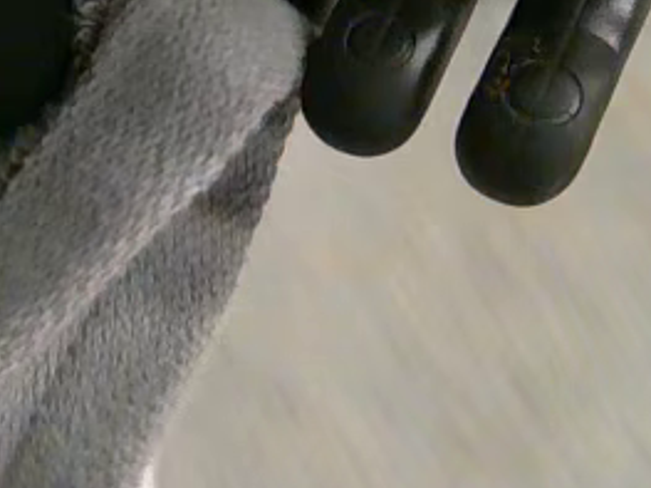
Question: Estimate depth: the surface at (x=389, y=191).
Answer: 0.78 m

Question: Quick one: depth of the surface at (x=528, y=308)?
Answer: 0.69 m

Question: Measure the surface at (x=501, y=318) to the surface at (x=389, y=191), straight line.
Answer: 0.15 m

Question: What's the depth to the surface at (x=417, y=246)?
Answer: 0.74 m

